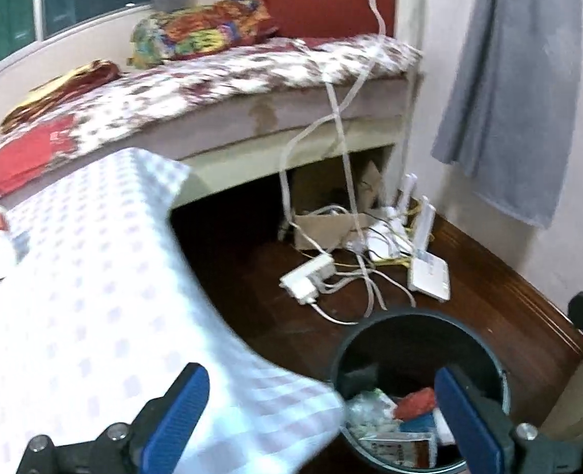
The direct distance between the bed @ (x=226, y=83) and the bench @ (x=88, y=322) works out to 48.9 centimetres.
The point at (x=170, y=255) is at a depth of 23.6 centimetres.
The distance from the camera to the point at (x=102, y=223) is 27.4 centimetres.
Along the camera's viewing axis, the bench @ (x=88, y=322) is 17.6 centimetres out.
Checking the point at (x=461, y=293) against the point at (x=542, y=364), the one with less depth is the point at (x=542, y=364).
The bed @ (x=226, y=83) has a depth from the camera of 52.5 centimetres.
